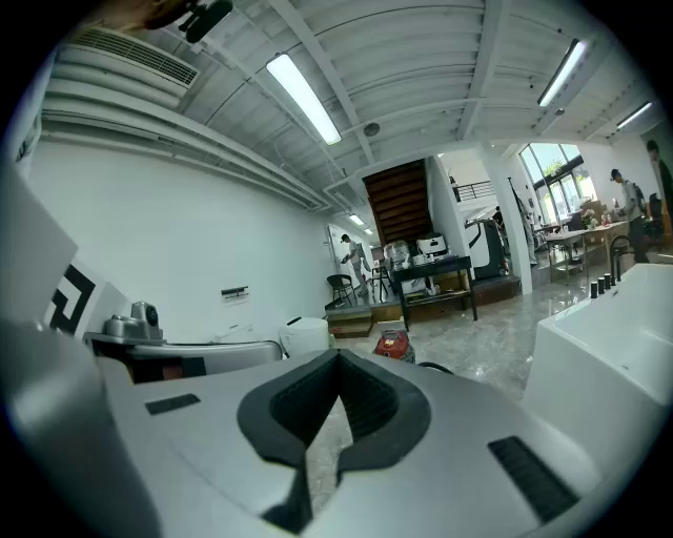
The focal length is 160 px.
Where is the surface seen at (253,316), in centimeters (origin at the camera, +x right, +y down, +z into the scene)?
(-99.3, 53.8, 168.7)

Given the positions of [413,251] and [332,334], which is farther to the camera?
[413,251]

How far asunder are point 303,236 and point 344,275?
1.149m

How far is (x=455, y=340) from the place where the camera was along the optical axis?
55.94 inches

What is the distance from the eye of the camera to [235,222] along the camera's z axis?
1711 millimetres

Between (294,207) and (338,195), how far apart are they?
94.6 cm

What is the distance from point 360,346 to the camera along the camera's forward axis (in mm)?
1965

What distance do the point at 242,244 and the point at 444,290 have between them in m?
2.955

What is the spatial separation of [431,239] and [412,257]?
55.9 cm

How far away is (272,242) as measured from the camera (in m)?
2.263

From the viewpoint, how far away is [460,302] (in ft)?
6.992

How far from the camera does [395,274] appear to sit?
2009 millimetres

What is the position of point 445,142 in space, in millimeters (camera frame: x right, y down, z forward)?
(1776, -2153, 1919)

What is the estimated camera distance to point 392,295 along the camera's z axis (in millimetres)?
3136

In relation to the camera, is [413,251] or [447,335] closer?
[447,335]

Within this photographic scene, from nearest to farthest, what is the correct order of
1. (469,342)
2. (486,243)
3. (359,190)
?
(469,342), (486,243), (359,190)

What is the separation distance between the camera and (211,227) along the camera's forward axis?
4.672ft
